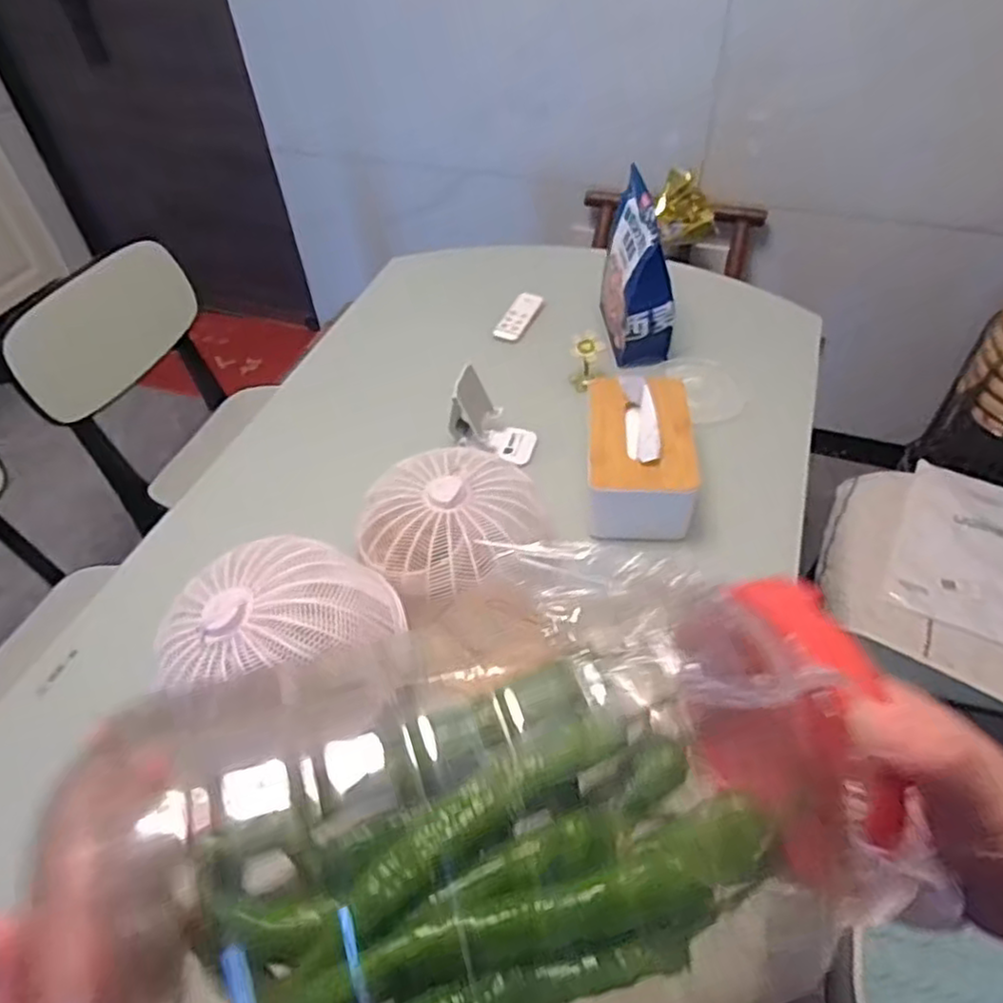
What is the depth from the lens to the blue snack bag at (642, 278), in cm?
106.5
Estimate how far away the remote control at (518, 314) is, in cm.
118.5
